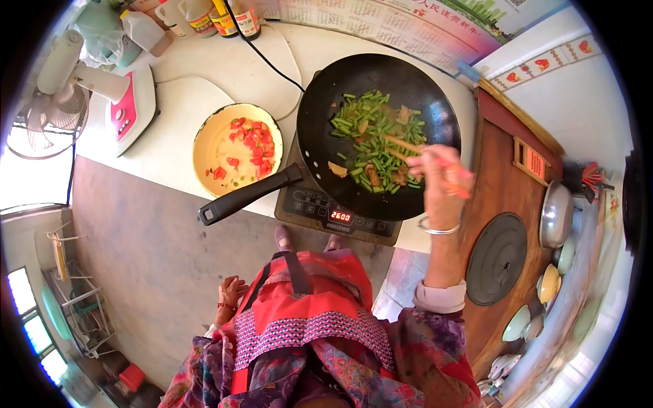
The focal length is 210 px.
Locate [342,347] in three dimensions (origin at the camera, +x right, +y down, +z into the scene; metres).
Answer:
(0.024, 0.164, 0.196)

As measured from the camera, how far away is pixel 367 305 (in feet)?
1.313

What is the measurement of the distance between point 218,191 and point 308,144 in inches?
10.87

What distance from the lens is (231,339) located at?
0.221 meters

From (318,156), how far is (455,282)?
0.316m

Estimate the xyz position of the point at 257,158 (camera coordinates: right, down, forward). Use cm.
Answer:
(-14.9, -10.6, 46.9)

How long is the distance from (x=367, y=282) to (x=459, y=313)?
0.315 metres

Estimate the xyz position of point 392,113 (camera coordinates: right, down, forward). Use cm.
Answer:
(15.2, -19.3, 40.2)

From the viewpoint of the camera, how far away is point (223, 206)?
29.2 centimetres

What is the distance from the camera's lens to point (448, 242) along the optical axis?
24.4 cm

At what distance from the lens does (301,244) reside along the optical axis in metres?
1.186

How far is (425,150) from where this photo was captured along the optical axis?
23.6 centimetres

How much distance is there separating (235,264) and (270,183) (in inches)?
41.39

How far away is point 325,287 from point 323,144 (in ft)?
0.898

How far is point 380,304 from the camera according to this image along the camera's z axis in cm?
111.2

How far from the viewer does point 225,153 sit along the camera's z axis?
1.537 feet

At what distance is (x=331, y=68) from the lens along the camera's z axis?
13.24 inches
